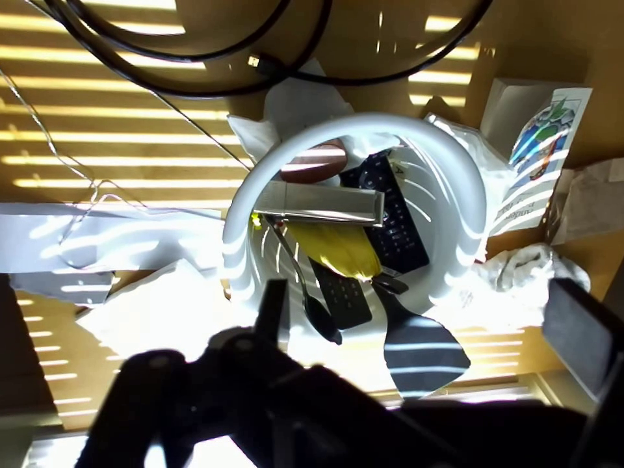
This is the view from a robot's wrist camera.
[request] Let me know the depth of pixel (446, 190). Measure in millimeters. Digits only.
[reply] 497
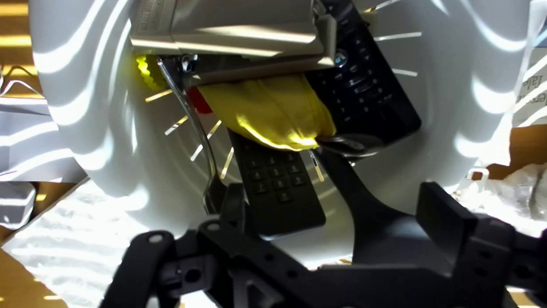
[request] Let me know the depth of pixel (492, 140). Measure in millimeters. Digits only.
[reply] 196
